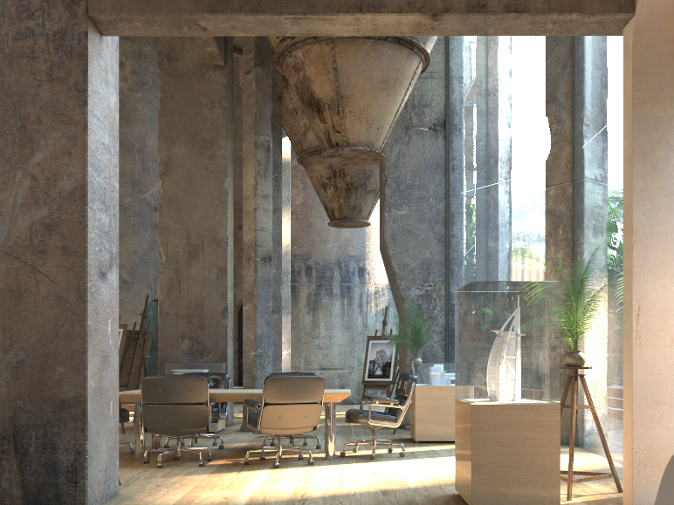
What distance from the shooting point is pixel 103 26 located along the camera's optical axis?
5581mm

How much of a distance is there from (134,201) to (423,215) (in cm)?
982

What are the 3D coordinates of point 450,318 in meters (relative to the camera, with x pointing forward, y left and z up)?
(25.03, -3.70, -2.17)

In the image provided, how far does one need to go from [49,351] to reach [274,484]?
2.12m

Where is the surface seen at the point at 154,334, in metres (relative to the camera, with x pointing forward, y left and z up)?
(19.29, 4.61, -2.07)

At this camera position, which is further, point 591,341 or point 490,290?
point 490,290

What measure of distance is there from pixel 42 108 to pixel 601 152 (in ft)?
72.7

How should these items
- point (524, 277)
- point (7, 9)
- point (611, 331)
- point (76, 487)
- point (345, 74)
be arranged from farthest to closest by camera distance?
point (524, 277) → point (611, 331) → point (345, 74) → point (7, 9) → point (76, 487)

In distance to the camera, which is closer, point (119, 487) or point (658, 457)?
point (658, 457)

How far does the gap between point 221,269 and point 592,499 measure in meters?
7.87

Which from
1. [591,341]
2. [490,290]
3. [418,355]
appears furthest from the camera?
[490,290]

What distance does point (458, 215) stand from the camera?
85.5ft

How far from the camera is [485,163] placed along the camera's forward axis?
156 ft

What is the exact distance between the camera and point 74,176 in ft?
17.2

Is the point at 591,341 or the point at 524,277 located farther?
the point at 524,277

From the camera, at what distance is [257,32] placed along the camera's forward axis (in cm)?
567

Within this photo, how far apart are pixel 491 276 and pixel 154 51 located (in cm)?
1303

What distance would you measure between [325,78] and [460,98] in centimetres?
1848

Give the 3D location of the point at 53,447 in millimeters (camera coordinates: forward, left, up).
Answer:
(4996, 1890, -1296)

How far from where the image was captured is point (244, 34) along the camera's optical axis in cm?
570

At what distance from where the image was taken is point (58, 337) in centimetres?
510

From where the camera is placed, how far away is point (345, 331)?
18.6 meters

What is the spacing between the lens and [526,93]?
16037 millimetres
